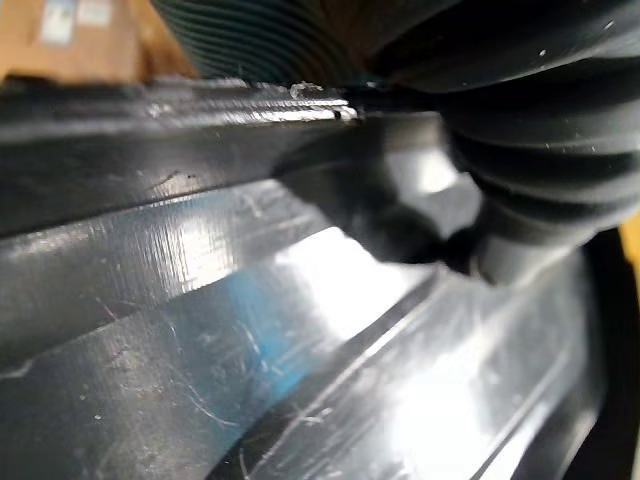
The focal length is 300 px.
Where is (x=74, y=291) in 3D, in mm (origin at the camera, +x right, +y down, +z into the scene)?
(-53, 9, 63)

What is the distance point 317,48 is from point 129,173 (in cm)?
6.6

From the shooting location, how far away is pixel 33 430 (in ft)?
0.193

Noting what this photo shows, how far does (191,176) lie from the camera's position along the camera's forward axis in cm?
6.8

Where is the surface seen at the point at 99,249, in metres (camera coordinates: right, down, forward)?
(-0.050, 0.000, 0.065)

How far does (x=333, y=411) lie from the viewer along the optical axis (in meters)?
0.087

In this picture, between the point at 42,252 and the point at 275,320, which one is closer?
the point at 42,252

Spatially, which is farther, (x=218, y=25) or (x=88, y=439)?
(x=218, y=25)

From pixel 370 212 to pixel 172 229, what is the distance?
0.184 ft

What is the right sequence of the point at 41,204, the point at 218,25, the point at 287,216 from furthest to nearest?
the point at 218,25 > the point at 287,216 > the point at 41,204

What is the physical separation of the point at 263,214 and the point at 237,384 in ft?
0.143

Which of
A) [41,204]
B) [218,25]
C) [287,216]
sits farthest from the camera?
[218,25]

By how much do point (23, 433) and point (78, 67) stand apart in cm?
51.1

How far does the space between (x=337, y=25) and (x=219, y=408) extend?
87 millimetres

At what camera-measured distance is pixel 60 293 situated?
2.44 inches

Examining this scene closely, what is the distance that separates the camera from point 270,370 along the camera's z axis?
0.264 feet

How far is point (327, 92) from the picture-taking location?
65 mm

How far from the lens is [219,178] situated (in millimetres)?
73

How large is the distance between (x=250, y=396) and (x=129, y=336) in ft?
0.105

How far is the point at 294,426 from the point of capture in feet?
0.268

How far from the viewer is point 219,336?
0.250 ft

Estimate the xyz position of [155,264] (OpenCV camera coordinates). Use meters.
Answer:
(-0.040, 0.003, 0.070)

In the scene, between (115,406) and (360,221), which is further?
(360,221)
